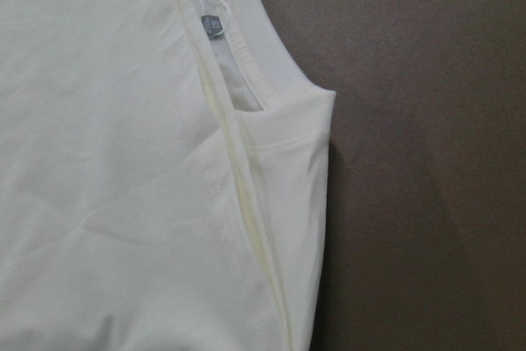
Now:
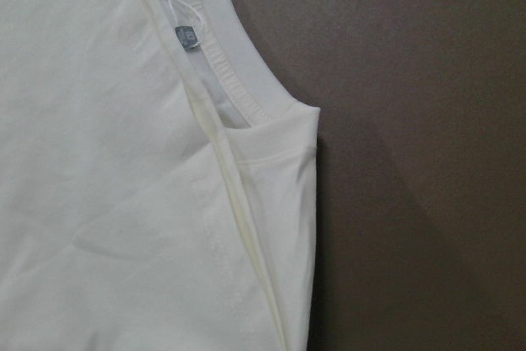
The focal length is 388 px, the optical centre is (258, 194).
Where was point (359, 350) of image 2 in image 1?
out of view
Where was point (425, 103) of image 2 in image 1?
[489, 145]
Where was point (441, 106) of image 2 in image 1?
[506, 149]
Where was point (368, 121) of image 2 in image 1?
[427, 160]
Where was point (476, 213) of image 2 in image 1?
out of view
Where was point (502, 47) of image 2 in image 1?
out of view
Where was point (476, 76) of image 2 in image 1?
out of view
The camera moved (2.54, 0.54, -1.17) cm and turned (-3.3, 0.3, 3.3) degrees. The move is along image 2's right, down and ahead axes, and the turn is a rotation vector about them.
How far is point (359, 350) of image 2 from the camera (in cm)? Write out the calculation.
In image 1: out of view, so can't triangulate
Estimated depth ≈ 20.7 cm
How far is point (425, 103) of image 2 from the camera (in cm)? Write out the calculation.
In image 1: (489, 145)
Lens distortion: small
Without the rotation = (489, 145) rotated by (3.3, -0.3, -3.3) degrees = (485, 109)
Disparity in x = 485 − 425 = 60 px
Pixels from centre = 485 − 258 = 227 px
Depth = (focal length × move right − pixels from centre × move ahead) / disparity = (388 × 2.54 − 227 × (-1.17)) / 60 = (985.52 − (-265.59)) / 60 = 1251.11 / 60 = 20.9 cm
